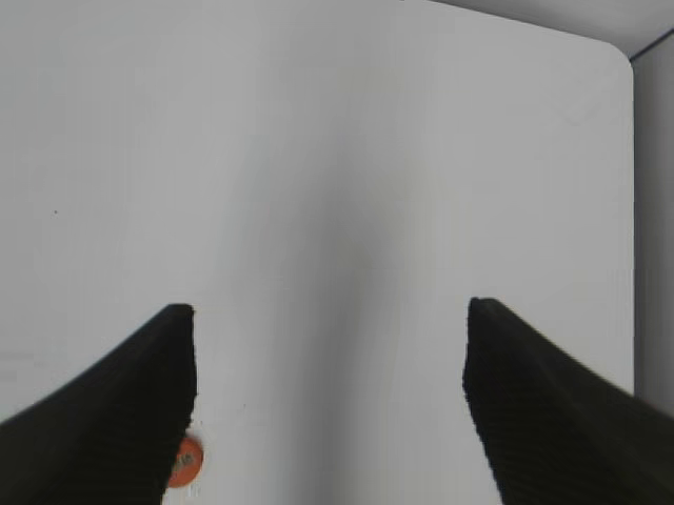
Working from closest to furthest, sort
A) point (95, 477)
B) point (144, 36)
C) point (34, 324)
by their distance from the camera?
point (95, 477), point (34, 324), point (144, 36)

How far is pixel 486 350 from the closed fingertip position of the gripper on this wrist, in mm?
34

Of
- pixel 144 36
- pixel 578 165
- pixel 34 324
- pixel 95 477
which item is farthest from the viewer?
pixel 578 165

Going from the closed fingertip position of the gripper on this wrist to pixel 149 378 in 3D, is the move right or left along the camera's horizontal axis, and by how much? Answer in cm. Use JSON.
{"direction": "left", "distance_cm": 3.3}

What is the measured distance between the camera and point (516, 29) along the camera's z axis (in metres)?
0.437

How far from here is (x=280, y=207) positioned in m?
0.373

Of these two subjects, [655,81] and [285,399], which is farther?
[655,81]

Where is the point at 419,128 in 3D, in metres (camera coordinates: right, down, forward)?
(0.063, -0.082, 0.404)

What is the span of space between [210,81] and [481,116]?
8.38 inches

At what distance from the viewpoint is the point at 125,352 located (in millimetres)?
93

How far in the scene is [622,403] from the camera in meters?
0.078

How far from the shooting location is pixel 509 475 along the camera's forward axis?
99 mm

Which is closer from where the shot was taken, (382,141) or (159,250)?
(159,250)

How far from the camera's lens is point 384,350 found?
1.203ft

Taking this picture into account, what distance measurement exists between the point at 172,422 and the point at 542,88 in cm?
41.5

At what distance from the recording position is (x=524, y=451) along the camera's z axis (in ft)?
0.299

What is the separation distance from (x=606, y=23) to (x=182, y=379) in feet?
1.586

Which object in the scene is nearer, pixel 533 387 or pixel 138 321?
pixel 533 387

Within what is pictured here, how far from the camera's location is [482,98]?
41.9 cm

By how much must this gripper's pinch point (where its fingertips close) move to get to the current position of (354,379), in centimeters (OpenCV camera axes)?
(1.2, 7.6, 23.8)

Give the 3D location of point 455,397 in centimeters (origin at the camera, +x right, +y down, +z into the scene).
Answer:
(8.3, 11.7, 36.9)

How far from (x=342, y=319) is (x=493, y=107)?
210 millimetres

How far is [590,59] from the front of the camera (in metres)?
0.444

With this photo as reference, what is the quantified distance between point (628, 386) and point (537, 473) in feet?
1.198

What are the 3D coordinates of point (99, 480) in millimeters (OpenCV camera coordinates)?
(-34, 35, 73)

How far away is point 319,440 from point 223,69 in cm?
27.3

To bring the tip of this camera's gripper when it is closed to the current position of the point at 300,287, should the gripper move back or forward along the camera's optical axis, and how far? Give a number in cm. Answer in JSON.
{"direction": "forward", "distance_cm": 24.4}
